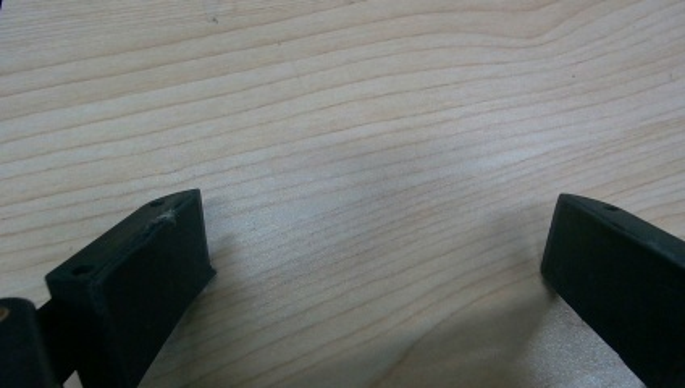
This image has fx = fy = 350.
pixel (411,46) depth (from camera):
13.3 cm
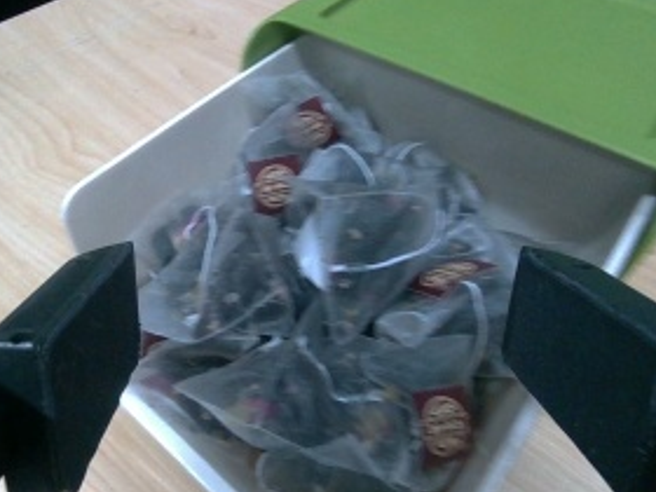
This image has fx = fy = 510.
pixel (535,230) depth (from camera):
20.6 cm
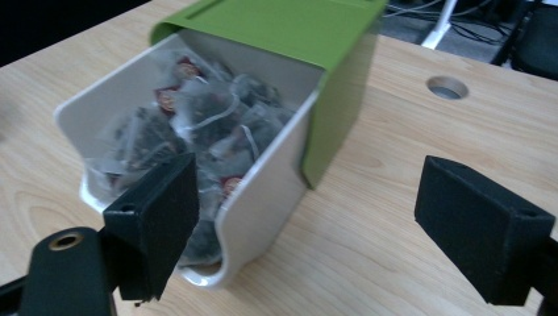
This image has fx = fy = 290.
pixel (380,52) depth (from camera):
42.0 cm
